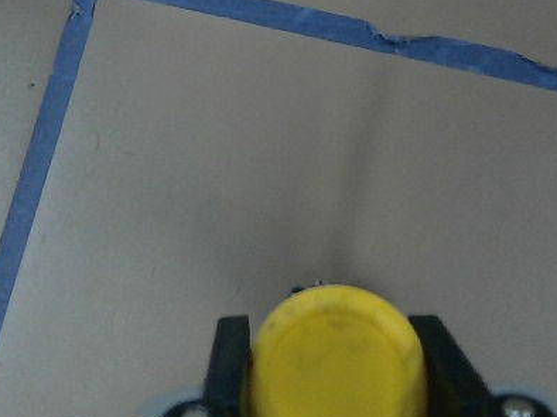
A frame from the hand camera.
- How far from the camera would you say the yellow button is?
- It's roughly 14.5 centimetres from the lens.
